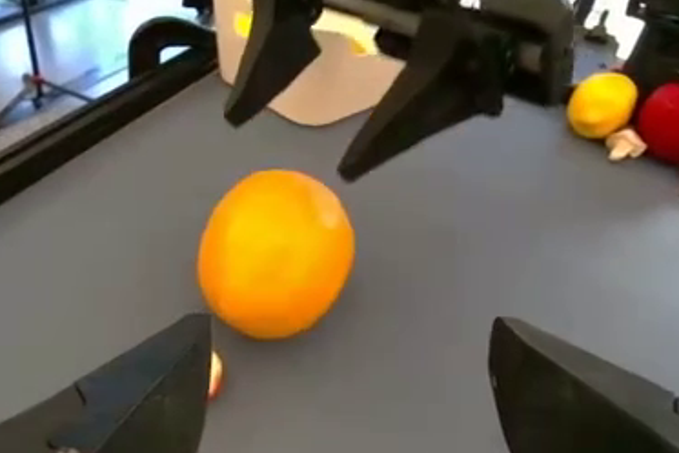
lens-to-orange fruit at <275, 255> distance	26 centimeters.
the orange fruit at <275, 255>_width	7 centimeters.
